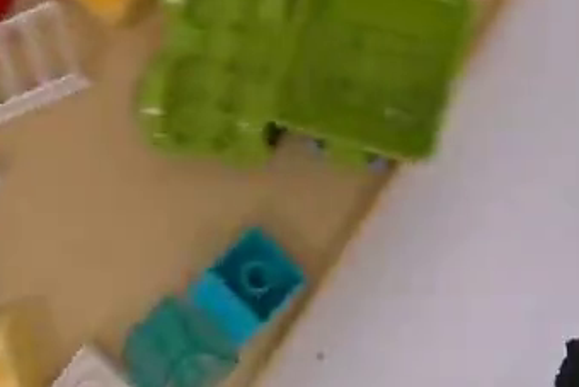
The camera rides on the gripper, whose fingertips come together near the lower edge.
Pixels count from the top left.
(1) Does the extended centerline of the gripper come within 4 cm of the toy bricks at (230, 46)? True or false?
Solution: true
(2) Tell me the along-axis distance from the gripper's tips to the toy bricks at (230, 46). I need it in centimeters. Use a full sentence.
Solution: The forward distance from the fingertips along the approach axis to the toy bricks at (230, 46) is 19.4 cm.
